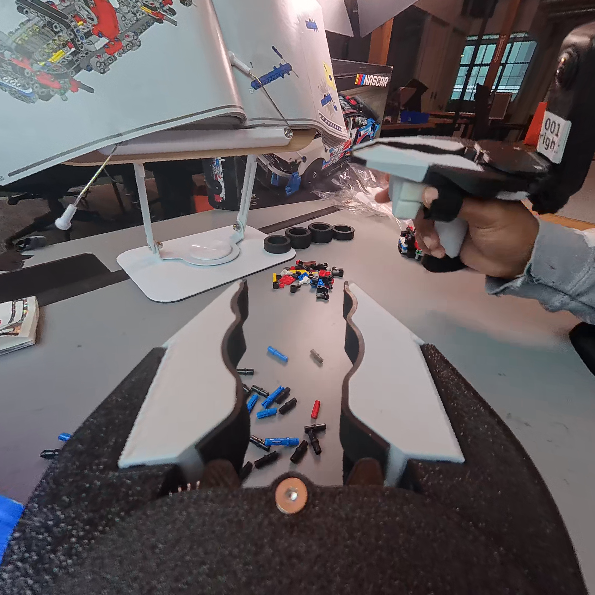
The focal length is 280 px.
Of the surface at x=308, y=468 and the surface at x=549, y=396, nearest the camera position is the surface at x=308, y=468.
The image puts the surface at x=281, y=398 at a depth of 22.8 cm.
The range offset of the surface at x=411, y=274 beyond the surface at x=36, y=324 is 12.2 cm.
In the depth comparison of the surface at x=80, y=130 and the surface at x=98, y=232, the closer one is the surface at x=80, y=130.
